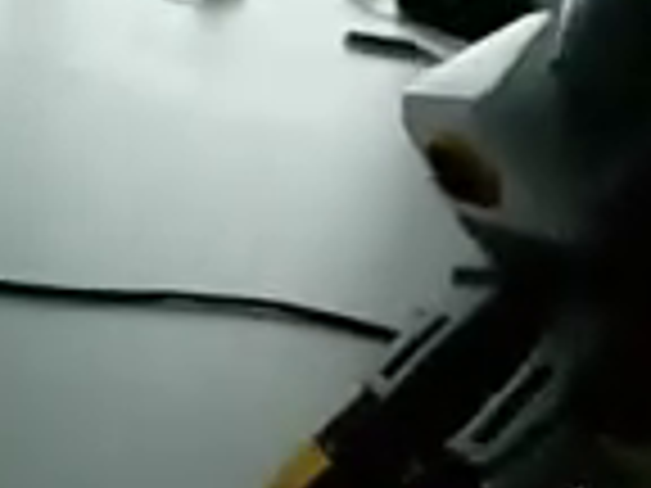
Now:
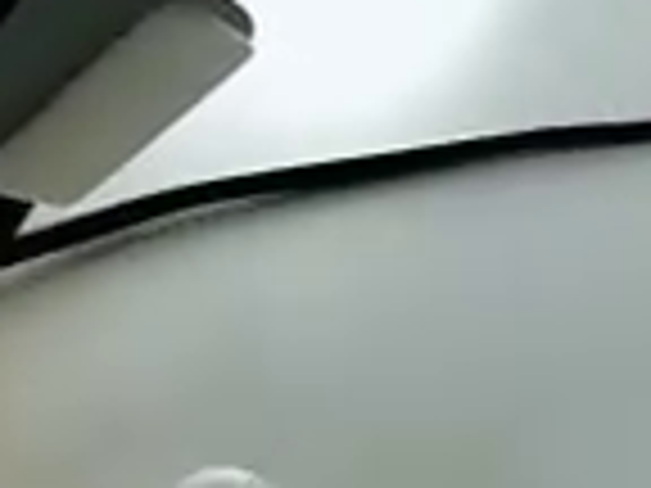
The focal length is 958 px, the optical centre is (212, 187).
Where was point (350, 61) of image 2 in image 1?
out of view
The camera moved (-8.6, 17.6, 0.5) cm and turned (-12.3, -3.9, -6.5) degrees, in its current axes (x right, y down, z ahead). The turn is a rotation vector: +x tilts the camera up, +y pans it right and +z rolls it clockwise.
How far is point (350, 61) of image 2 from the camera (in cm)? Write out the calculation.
In image 1: out of view, so can't triangulate
Depth by eye ≈ 28.3 cm
